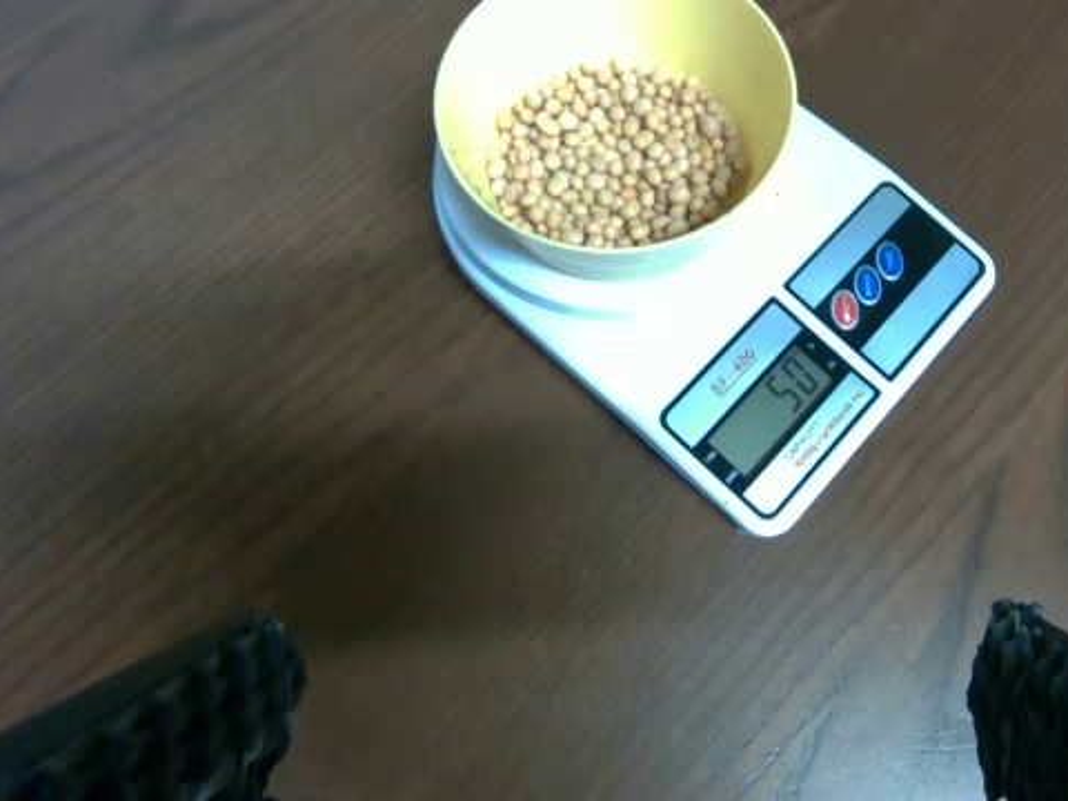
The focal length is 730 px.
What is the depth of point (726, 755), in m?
0.244
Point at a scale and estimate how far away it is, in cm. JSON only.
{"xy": [757, 352], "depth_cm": 27.2}
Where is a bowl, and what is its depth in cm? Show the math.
Pixel: (526, 41)
Opposite edges: (439, 140), (786, 140)
Span in pixels = 786 - 439 = 347 px
Real span ≈ 11.4 cm
Depth = focal length × real span / span in pixels = 730 × 11.4 / 347 = 24.0 cm
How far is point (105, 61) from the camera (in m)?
0.344
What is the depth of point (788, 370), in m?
0.271
